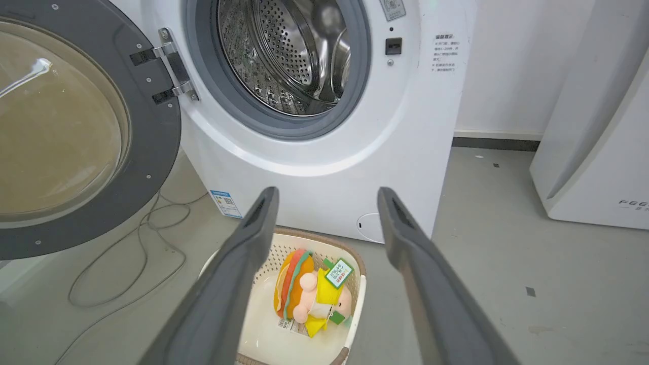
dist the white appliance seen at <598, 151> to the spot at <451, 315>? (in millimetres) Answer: 672 millimetres
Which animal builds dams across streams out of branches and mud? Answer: The beaver
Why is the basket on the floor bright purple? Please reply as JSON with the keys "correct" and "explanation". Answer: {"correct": false, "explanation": "The basket isn't purple; it is a pale cream colour with a brownish rim."}
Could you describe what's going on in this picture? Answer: A gripper with two grey fingers is pointed toward a front-loading washing machine whose round door is swung open. Below it, a pale basket holding a few colourful soft-looking items sits on a grey floor. A thin cable runs along the floor on the left, and part of another white unit shows on the right.
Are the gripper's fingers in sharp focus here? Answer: No, they look blurry
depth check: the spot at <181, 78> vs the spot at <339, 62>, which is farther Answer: the spot at <339, 62>
